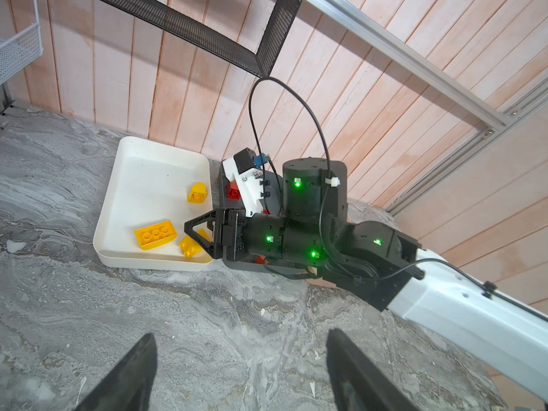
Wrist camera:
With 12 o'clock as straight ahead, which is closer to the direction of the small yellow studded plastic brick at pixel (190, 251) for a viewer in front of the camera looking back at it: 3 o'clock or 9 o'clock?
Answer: 3 o'clock
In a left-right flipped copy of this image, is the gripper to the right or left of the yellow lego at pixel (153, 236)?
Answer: left
